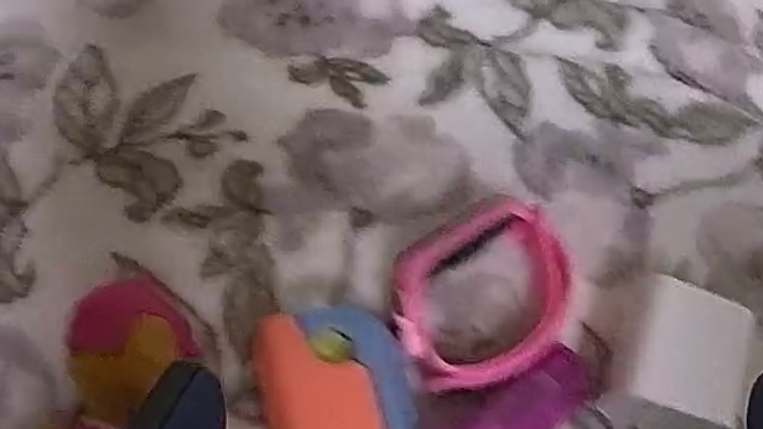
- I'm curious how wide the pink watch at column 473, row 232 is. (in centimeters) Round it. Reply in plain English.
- The real-world width of the pink watch at column 473, row 232 is close to 6 cm.
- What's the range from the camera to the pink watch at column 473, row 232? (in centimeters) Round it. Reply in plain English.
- The pink watch at column 473, row 232 appears at a camera distance of 24 cm.
